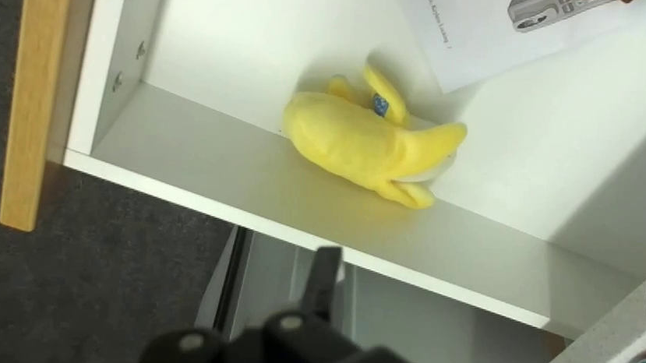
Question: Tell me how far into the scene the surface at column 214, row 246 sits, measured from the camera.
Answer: 159.0 cm

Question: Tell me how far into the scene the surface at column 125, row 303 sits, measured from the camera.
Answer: 176.7 cm

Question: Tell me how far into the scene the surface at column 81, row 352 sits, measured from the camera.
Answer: 194.7 cm

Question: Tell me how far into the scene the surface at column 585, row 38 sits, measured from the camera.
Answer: 36.5 cm

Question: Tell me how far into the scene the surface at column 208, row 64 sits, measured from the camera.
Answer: 41.4 cm

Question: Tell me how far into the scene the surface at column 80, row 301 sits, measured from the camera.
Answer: 177.8 cm

